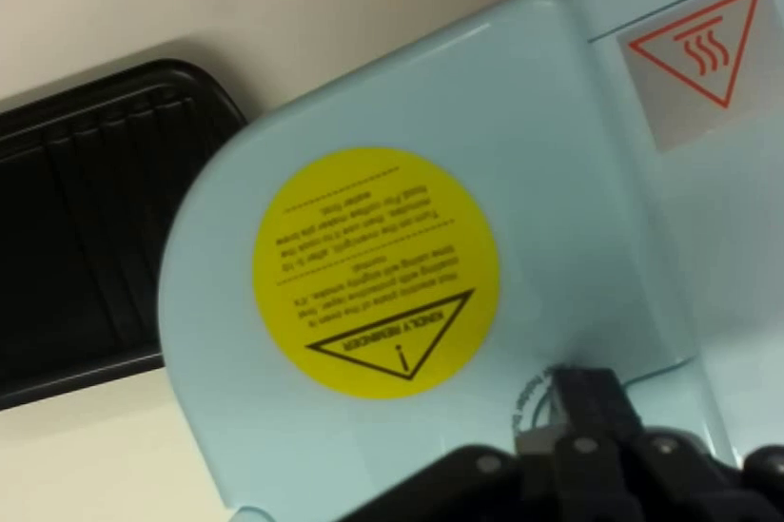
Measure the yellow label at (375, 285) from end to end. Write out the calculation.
True span ≈ 6.4 cm
Edge pixels: (375, 148), (375, 397)
Span in the image = 397 - 148 = 249 px
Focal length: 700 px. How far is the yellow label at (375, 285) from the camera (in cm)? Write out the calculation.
Depth = focal length × true span / span in the image = 700 × 6.4 / 249 = 18.0 cm
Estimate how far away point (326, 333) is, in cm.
18.3
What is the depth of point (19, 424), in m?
0.441
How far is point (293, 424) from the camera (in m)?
0.191
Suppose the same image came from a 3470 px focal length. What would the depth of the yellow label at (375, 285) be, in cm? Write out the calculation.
Depth = focal length × true span / span in the image = 3470 × 6.4 / 249 = 89.2 cm
